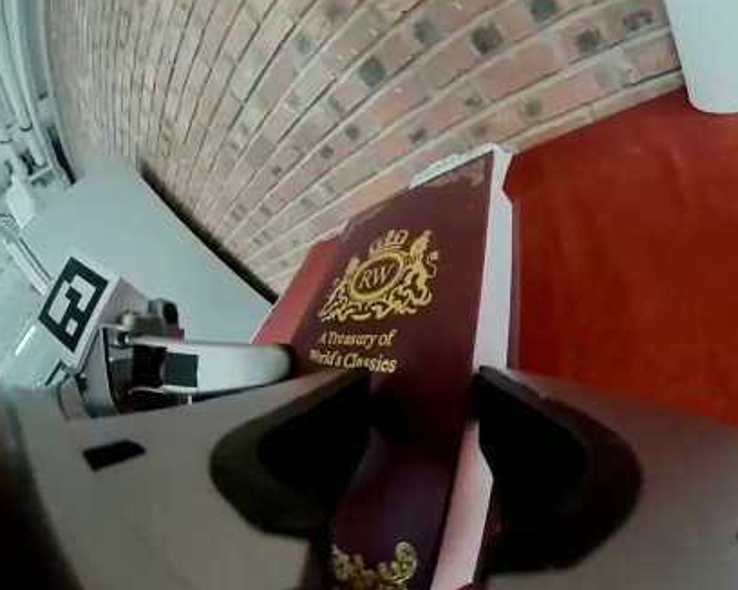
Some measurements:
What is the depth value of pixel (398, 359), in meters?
0.115 meters

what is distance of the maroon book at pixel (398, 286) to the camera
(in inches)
5.0 inches

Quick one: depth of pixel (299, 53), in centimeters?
35.4 centimeters

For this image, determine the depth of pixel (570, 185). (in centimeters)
22.1 centimeters

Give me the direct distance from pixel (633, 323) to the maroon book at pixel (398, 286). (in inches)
5.7 inches

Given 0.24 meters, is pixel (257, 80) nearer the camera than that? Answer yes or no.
no

